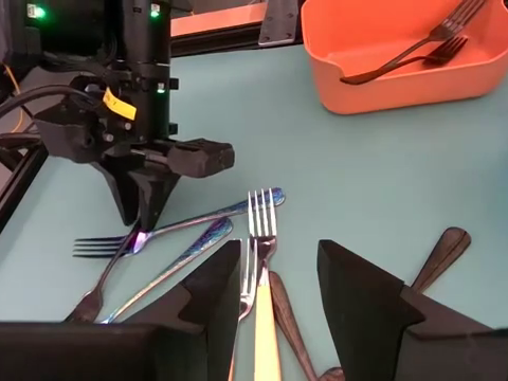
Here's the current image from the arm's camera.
### For the TCP to reach the dark fork at pixel [445, 53], what translation is needed in the TCP frame?
[A] right: 216 millimetres, down: 74 millimetres and forward: 324 millimetres [B] left: 216 millimetres, down: 74 millimetres and forward: 324 millimetres [C] left: 216 millimetres, up: 74 millimetres and forward: 324 millimetres [D] right: 216 millimetres, up: 74 millimetres and forward: 324 millimetres
[D]

### For the TCP to reach the small yellow label, what translation is needed in the TCP frame?
[A] right: 106 millimetres, down: 29 millimetres and forward: 166 millimetres [B] right: 106 millimetres, up: 29 millimetres and forward: 166 millimetres [C] left: 106 millimetres, up: 29 millimetres and forward: 166 millimetres [D] left: 106 millimetres, down: 29 millimetres and forward: 166 millimetres
[C]

